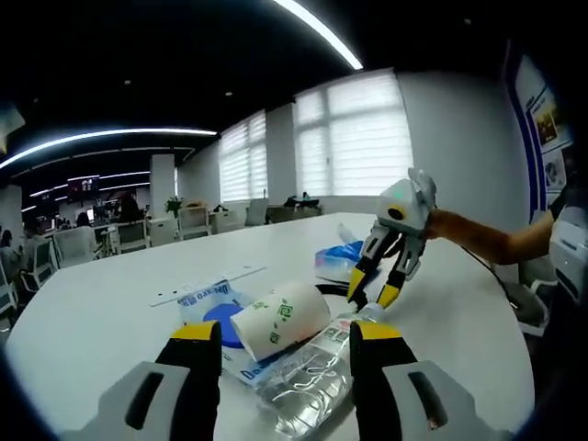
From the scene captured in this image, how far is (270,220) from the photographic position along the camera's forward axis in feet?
9.289

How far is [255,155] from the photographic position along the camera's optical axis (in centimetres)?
340.5

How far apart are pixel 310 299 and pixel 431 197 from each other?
0.205 meters

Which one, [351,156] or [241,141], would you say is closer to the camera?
[351,156]

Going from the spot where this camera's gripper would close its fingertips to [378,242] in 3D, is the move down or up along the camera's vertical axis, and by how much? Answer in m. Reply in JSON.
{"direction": "up", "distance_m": 0.036}

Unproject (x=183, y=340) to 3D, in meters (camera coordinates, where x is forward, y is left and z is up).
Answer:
(0.077, 0.054, -0.055)

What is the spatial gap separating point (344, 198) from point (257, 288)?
7.440ft

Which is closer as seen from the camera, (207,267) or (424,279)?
(424,279)

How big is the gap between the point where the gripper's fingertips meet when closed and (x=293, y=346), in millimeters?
79

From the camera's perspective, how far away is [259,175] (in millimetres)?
3419

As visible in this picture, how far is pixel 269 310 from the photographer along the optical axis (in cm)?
16.9

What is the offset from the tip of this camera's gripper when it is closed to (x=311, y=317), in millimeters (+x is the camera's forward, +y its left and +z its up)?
(51, -24, -31)

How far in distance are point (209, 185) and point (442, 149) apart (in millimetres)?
4873

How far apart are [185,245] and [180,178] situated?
5.569m

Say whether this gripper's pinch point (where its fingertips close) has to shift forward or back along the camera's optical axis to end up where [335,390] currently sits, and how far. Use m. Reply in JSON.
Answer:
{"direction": "back", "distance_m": 0.027}

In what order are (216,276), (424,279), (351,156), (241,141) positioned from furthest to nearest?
(241,141) > (351,156) > (216,276) > (424,279)

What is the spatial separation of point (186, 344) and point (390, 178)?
7.868 feet

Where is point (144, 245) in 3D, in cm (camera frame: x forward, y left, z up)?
(205.2, 192.3, -17.0)

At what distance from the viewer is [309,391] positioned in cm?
9.6

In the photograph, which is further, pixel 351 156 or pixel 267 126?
pixel 267 126

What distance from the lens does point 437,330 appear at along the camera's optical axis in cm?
18.5

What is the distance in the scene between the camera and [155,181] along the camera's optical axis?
4302 mm

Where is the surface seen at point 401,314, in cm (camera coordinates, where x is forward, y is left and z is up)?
(24.3, -17.2, -12.5)

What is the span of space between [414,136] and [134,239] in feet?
11.967

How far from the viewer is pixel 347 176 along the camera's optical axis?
2.362 metres

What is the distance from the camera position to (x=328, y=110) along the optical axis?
7.680 feet

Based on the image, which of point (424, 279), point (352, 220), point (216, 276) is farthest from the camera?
point (352, 220)
